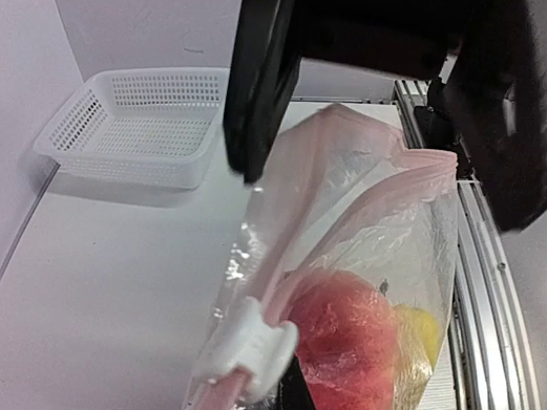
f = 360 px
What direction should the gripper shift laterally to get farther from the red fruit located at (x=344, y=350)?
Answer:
Left.
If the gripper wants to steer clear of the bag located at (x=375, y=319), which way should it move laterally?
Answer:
Left.
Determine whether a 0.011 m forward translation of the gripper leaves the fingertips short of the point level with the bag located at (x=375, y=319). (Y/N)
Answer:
Y.
